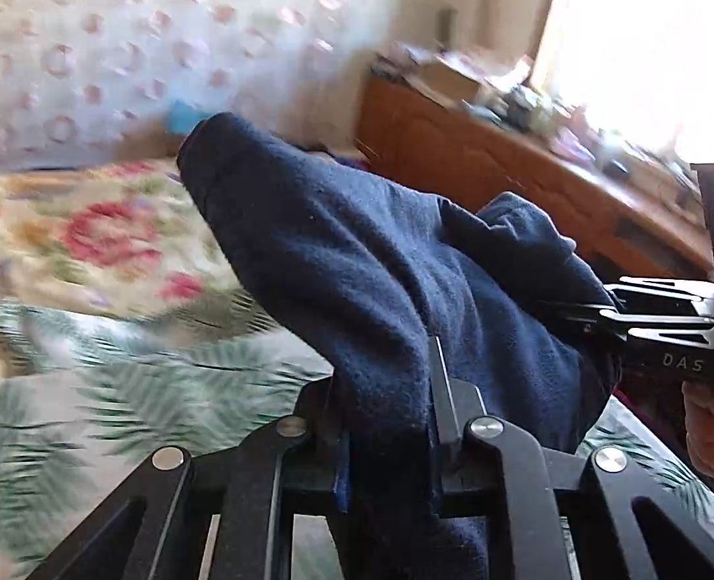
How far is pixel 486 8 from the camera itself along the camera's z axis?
5.238 ft

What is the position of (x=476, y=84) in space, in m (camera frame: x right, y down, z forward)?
(0.485, -0.844, 1.480)

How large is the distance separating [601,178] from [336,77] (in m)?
1.361

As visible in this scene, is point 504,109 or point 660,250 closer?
point 660,250

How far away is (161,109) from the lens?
155.3 cm

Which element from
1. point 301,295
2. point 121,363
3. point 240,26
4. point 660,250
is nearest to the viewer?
point 301,295

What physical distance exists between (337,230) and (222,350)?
9.73 inches

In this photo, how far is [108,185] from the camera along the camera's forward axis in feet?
3.108

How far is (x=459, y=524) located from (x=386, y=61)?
7.050 feet

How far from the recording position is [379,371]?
0.095 metres

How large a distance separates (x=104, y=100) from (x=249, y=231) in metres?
1.849

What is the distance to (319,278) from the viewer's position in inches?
3.92

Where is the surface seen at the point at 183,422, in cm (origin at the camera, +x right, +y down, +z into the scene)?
(-12.3, 9.5, 25.9)

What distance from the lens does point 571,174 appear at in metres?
1.163

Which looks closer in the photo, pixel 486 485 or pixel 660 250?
pixel 486 485

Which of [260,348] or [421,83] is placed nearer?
[260,348]

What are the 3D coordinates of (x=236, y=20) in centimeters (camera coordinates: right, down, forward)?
(-56.1, -116.4, 145.6)

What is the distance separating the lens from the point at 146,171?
3.386 ft

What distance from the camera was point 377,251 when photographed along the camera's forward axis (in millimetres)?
114

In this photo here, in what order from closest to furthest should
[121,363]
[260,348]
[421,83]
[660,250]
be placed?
[121,363] < [260,348] < [660,250] < [421,83]

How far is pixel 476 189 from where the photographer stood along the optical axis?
151.3 centimetres

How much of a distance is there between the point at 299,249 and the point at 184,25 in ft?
6.017

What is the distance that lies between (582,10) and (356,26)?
111.1cm
